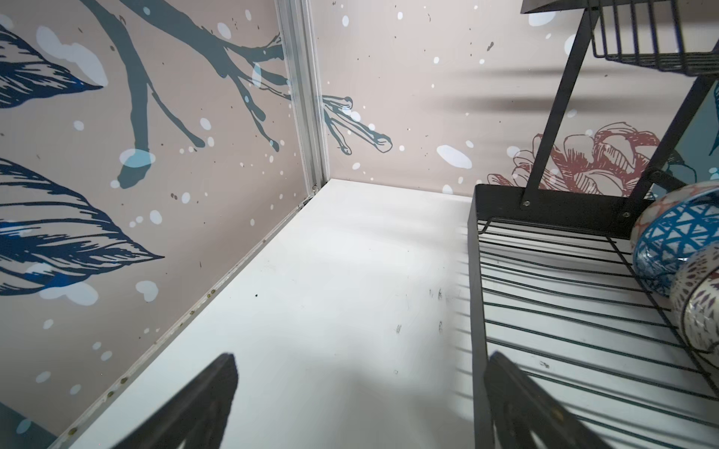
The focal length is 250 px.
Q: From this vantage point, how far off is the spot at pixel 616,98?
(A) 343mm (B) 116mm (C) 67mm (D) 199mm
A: (A)
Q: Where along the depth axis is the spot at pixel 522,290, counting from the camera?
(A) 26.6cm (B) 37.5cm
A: (A)
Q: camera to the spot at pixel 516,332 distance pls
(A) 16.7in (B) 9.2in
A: (B)
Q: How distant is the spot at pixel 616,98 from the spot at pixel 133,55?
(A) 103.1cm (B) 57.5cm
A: (B)
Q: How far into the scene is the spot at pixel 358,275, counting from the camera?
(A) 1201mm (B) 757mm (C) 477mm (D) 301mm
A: (D)
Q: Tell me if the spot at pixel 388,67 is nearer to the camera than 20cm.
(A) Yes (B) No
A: (B)
